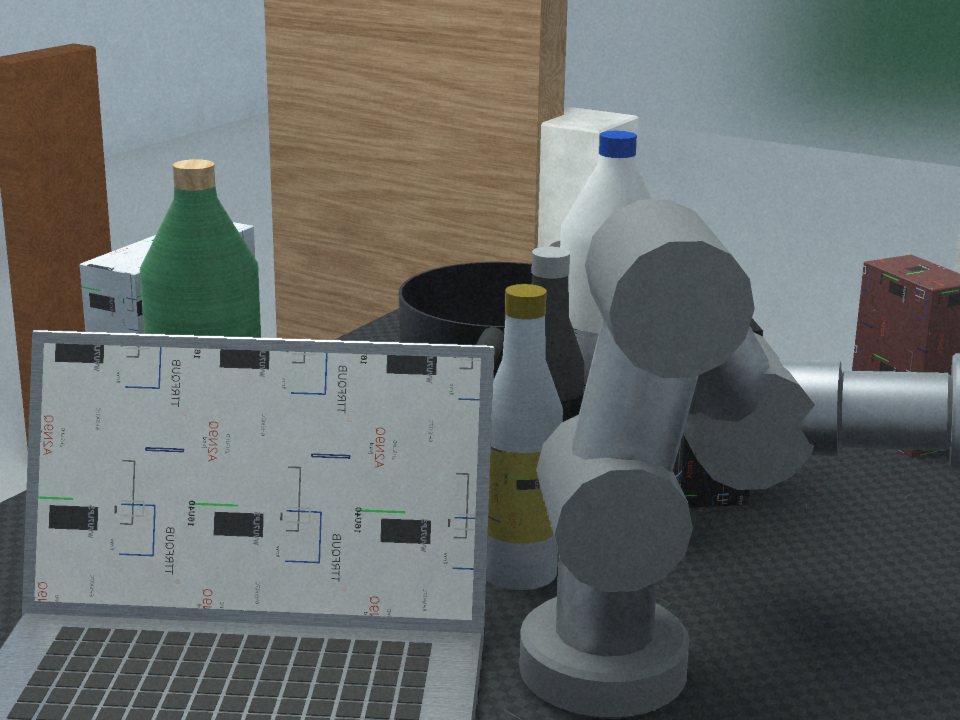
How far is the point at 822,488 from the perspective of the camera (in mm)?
1315

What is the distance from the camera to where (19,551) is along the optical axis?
1.19 m

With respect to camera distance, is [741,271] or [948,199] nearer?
[741,271]

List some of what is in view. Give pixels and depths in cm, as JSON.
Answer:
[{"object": "bottle", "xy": [519, 448], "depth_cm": 109.9}]

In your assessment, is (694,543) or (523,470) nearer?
(523,470)

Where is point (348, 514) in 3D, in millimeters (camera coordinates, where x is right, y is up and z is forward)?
(-94, -110, 1065)

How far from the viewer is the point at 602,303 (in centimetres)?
91.8

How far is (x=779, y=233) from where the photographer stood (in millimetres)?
4655

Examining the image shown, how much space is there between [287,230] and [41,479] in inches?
71.37

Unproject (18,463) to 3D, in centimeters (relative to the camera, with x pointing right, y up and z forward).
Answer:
(-93.2, -20.9, 301.8)

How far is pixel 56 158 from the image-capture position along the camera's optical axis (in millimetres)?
2806

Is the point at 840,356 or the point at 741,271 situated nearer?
the point at 741,271

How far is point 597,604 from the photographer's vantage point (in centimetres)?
98.0

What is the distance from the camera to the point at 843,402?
1021 millimetres

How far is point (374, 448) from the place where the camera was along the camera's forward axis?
3.493 feet

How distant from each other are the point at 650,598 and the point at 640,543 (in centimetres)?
6.3

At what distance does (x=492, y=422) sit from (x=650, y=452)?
19.0 centimetres

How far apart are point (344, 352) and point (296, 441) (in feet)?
0.24
